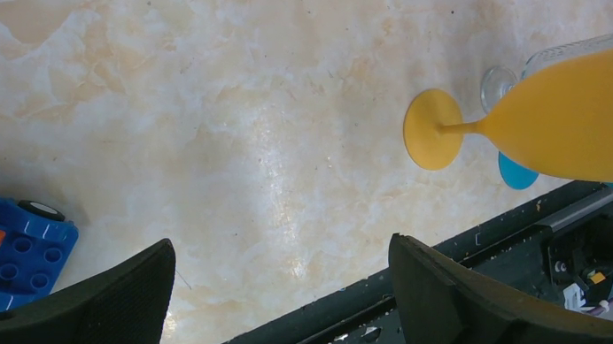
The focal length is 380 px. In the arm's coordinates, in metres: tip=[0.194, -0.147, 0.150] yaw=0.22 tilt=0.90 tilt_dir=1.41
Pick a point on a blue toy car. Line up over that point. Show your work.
Blue toy car: pixel (23, 271)
Going straight down, the gripper lands at: (205, 213)
Offset right in the image ≈ -0.107 m
Offset up in the image ≈ -0.025 m
Image right, in the arm's axes = (cos(yaw), sin(yaw)) = (cos(0.22), sin(0.22)) = (0.976, 0.218)
Image up, in the arm's axes = (-sin(yaw), cos(yaw)) = (-0.218, 0.976)
Move = offset right × image right + offset up × image up = -0.107 × (0.976, 0.218) + (-0.025) × (-0.218, 0.976) = (-0.099, -0.048) m
New position = tip + move = (0.194, -0.147) + (-0.099, -0.048) = (0.095, -0.195) m
Length of the move = √((-0.099)² + (-0.048)²) = 0.110 m
Lined up before moving (within 0.02 m)? 0.110 ≥ 0.02, so no
